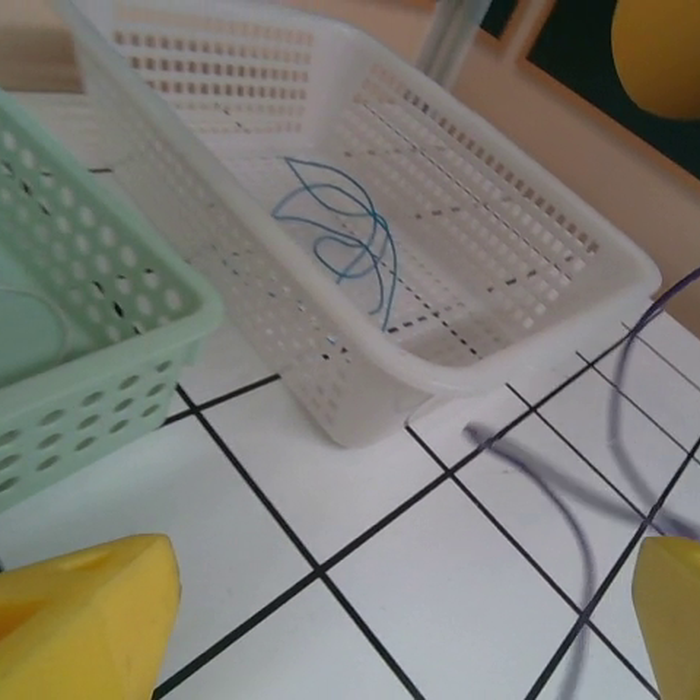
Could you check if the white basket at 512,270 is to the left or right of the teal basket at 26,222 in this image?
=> right
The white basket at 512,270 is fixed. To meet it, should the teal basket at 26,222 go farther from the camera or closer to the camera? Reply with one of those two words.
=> farther
